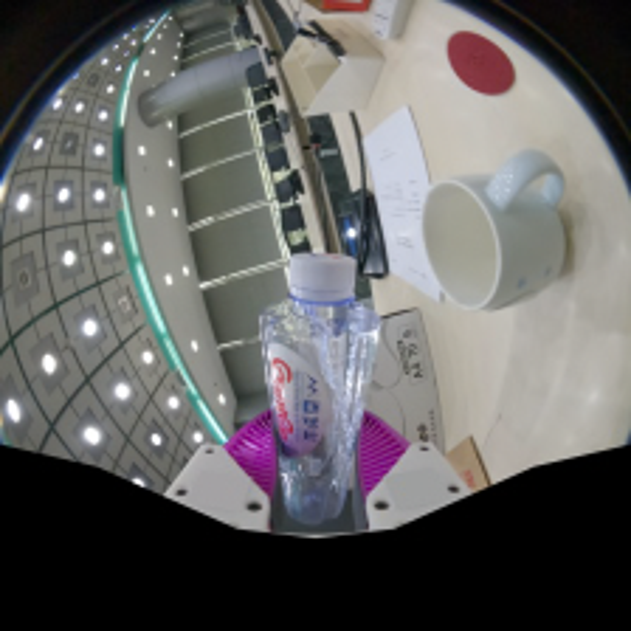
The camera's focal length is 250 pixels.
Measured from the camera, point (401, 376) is 0.41 m away.
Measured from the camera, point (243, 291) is 5.08 m away.
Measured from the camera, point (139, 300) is 2.64 m away.
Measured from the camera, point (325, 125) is 1.51 m away.
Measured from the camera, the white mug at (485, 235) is 0.14 m away.
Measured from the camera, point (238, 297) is 5.09 m away.
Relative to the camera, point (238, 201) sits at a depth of 4.72 m.
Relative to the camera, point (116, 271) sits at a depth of 2.17 m.
